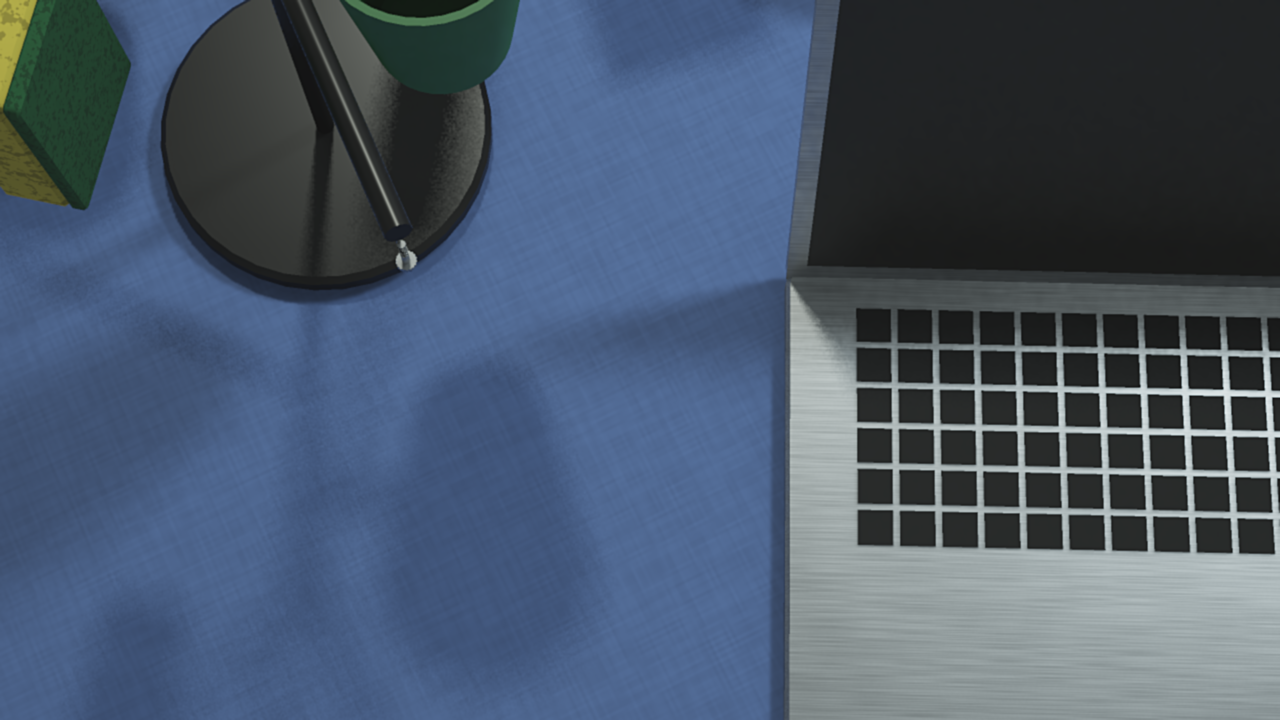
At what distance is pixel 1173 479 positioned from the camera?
3.202ft

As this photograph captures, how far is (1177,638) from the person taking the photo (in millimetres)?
957

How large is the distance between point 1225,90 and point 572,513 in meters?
0.340

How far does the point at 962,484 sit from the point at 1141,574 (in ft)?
0.290

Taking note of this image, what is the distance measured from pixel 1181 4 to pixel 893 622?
295 millimetres

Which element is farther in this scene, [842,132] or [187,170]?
[187,170]

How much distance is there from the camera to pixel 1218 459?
0.979 meters

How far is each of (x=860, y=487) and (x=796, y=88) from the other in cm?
20.2

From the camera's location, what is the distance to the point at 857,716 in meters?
0.946

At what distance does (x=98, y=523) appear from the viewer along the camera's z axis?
0.980m

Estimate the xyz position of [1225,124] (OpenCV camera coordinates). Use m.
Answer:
(0.247, -0.099, 0.911)

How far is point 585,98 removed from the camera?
3.412 feet

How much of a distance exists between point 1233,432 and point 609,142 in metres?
0.320

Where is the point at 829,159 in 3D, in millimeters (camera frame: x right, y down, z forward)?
(82, -87, 934)

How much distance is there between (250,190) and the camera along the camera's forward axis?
1011mm

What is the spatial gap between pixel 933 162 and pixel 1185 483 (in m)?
0.189

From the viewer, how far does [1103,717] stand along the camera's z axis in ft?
3.106

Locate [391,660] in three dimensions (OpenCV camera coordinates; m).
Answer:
(-0.111, 0.134, 0.964)

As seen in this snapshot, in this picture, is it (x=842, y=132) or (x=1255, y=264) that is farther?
(x=1255, y=264)

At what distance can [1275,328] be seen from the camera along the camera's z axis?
99.6 cm
